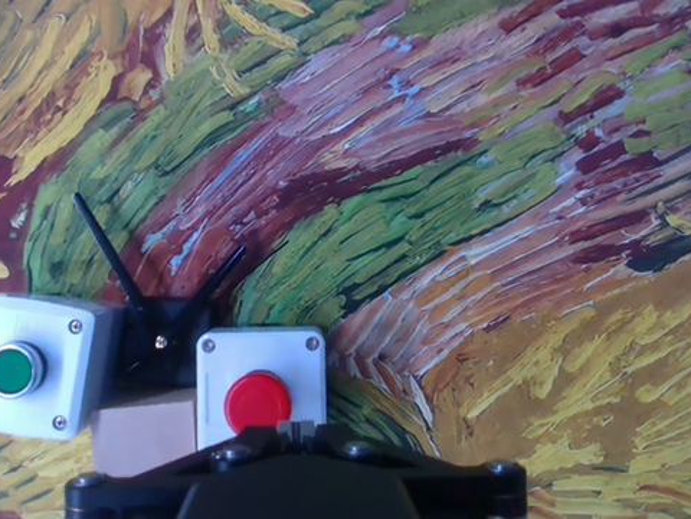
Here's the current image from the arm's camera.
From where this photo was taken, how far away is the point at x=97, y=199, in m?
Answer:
Depth: 0.423 m.
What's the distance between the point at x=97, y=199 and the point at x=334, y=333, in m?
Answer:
approx 0.181 m
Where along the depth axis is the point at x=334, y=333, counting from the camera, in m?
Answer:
0.429 m, roughly.
